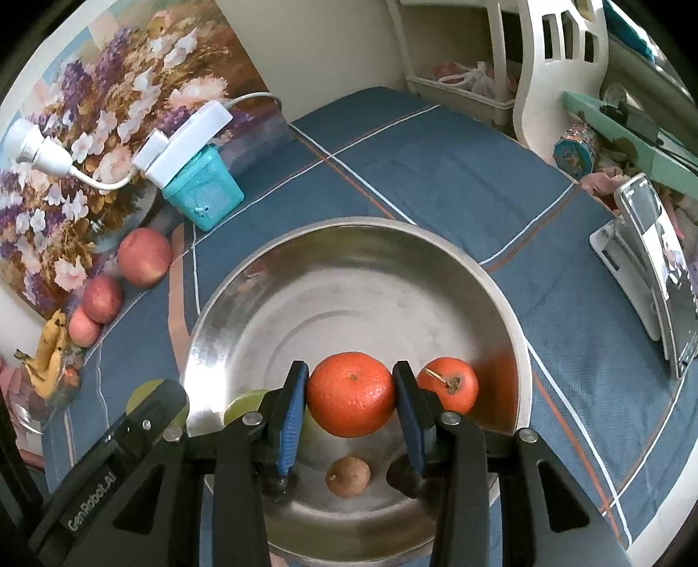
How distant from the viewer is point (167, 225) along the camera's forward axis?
1.085 feet

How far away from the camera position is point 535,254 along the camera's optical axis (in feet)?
0.56

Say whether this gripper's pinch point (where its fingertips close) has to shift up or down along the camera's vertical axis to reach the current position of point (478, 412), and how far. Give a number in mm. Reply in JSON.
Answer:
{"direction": "down", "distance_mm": 30}

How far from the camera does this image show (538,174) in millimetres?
203

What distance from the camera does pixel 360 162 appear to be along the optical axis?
0.27 m

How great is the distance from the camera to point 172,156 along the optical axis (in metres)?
0.21

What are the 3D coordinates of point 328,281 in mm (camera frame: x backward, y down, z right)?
(-209, -14, -16)

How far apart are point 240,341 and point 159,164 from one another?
0.708 ft

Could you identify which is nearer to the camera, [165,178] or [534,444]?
[534,444]

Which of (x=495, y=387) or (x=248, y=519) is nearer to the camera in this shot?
(x=248, y=519)

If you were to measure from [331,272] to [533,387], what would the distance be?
170mm

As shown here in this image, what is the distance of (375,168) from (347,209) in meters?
0.07

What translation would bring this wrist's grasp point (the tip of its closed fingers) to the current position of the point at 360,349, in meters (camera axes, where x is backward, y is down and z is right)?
(-0.052, -0.002, 0.007)

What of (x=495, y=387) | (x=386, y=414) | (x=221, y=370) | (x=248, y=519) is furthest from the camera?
(x=221, y=370)

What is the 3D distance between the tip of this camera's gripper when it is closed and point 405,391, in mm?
42

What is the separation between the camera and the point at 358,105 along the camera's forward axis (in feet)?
1.15

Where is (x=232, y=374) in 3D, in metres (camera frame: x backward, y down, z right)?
(-0.197, 0.061, -0.094)

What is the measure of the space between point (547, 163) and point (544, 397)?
0.25 meters

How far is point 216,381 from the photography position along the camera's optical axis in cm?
18.9

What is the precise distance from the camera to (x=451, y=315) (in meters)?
0.17

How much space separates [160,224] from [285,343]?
12.13 inches

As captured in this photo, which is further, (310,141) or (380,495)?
(310,141)

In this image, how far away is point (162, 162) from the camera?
0.689 ft

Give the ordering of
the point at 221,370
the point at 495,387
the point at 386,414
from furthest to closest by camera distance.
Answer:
the point at 221,370
the point at 495,387
the point at 386,414

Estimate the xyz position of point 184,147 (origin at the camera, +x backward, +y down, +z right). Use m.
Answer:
(-0.217, -0.167, -0.179)

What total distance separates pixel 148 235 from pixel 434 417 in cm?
35.5

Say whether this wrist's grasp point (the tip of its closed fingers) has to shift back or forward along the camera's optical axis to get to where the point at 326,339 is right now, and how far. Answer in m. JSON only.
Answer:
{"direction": "forward", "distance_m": 0.063}
